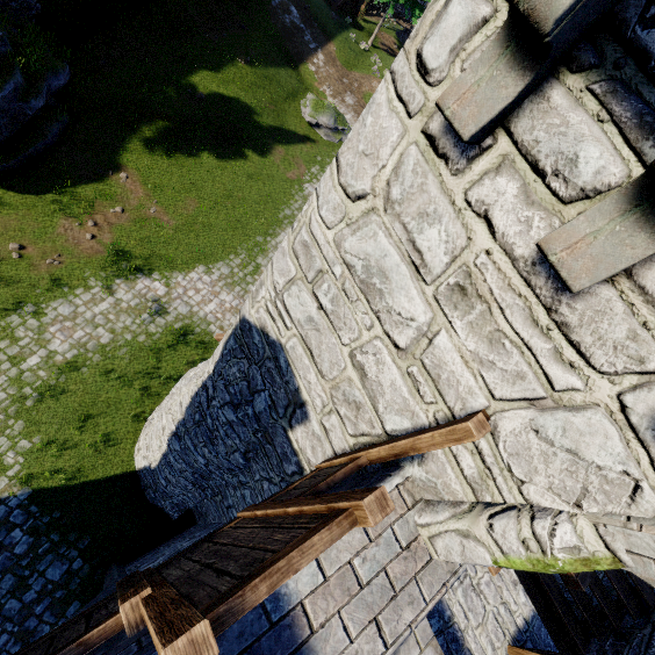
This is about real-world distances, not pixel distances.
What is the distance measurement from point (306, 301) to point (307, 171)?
20.2m

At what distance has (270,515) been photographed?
2868 millimetres

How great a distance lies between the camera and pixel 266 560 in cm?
185

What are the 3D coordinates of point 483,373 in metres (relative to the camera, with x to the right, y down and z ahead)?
(1.07, 0.31, 2.60)

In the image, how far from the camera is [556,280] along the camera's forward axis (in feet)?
6.83

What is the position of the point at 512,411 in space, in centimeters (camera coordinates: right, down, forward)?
(122, 55, 251)

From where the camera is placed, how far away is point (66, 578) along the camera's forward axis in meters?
10.1

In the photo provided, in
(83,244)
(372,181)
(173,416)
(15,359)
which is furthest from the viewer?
(83,244)

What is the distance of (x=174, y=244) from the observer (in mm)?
15603

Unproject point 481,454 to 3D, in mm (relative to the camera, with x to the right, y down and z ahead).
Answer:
(1125, 927, 2799)

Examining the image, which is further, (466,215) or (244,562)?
(466,215)

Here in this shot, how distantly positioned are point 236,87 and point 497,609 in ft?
81.6

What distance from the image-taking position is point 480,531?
2737mm

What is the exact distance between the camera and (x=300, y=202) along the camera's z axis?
67.4ft

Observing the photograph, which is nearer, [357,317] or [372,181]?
[372,181]

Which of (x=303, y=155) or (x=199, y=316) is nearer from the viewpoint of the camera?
(x=199, y=316)

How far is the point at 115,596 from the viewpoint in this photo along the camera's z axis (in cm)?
281

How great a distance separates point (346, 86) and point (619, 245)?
3210 centimetres

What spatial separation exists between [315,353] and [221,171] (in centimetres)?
1769

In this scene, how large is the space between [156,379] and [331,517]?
42.2 feet

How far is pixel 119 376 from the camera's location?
1266cm

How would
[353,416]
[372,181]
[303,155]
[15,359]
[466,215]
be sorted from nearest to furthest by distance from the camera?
1. [466,215]
2. [372,181]
3. [353,416]
4. [15,359]
5. [303,155]

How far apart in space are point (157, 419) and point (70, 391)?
366cm
